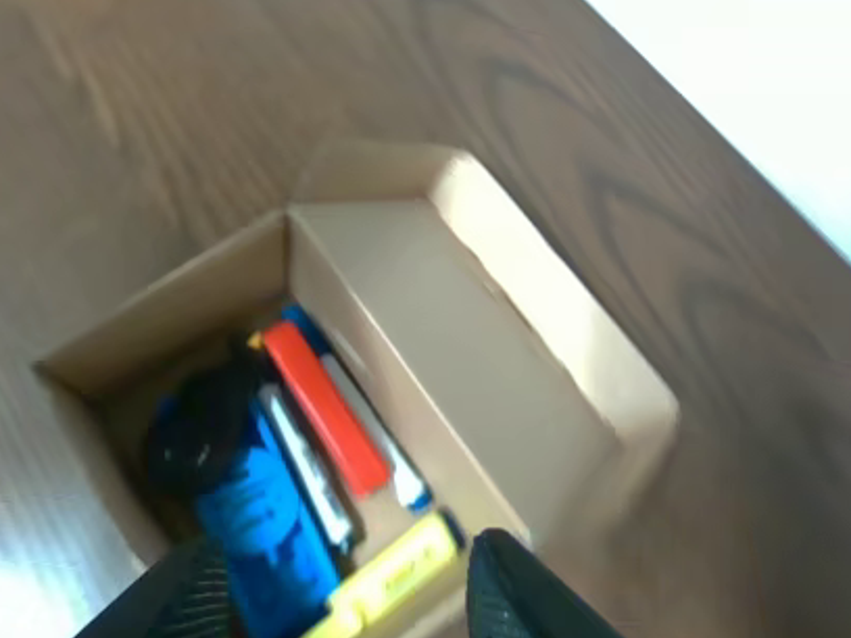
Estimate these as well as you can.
the yellow highlighter lateral side:
right
depth to the yellow highlighter (m):
0.351
